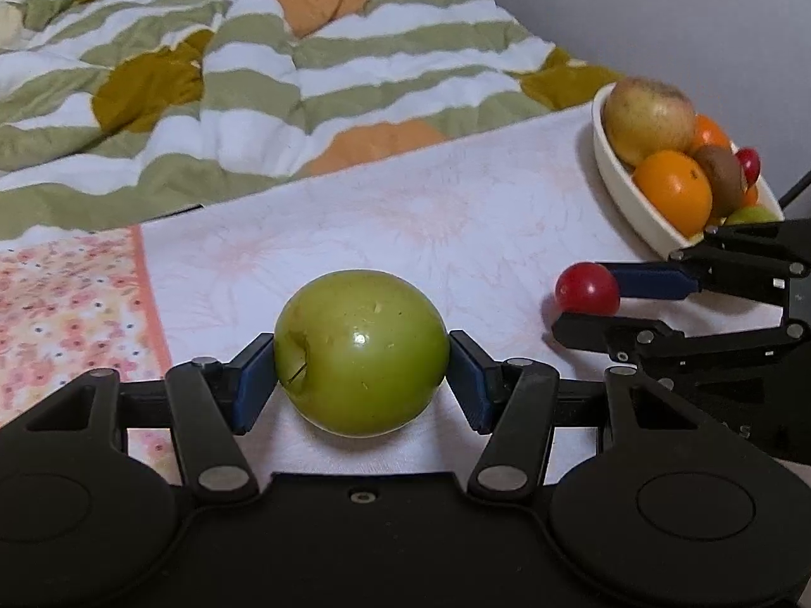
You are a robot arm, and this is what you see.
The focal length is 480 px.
> Moving the white bowl located at (646,221) toward the green apple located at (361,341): is that a move to the left or to the right in this view?
Left.
> Would the green apple be too wide to fit between fingers spread 0.86 in apart? (Y/N)
Y.
> in the photo, does the white bowl located at (646,221) have to go down or up to get to the green apple?
Down.
> To be at the white bowl located at (646,221), must the green apple go farther from the camera or closer to it?
Farther.
